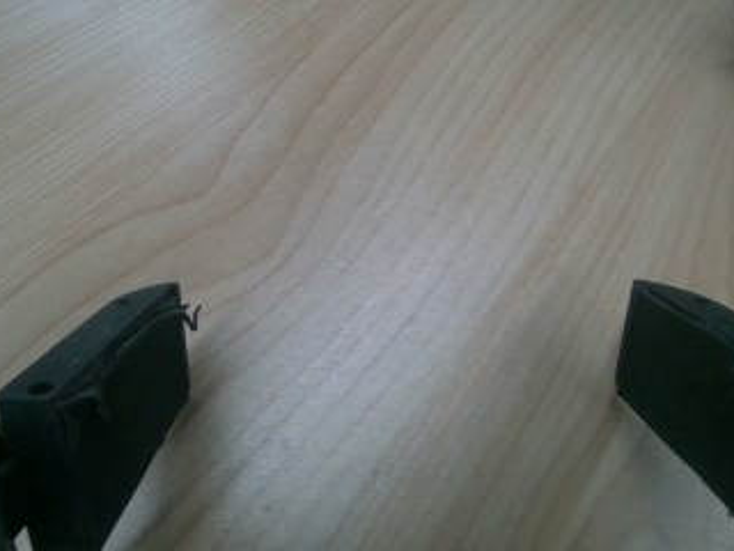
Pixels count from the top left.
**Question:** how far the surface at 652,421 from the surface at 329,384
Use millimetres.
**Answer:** 59

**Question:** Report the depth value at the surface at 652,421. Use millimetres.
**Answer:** 89

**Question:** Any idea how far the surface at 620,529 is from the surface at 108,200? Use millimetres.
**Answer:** 130

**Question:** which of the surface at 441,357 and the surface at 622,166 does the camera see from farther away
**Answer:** surface at 622,166

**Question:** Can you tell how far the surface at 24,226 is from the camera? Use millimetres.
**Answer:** 115

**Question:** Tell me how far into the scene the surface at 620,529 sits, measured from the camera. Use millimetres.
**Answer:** 91

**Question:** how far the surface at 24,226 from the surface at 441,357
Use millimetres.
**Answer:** 102

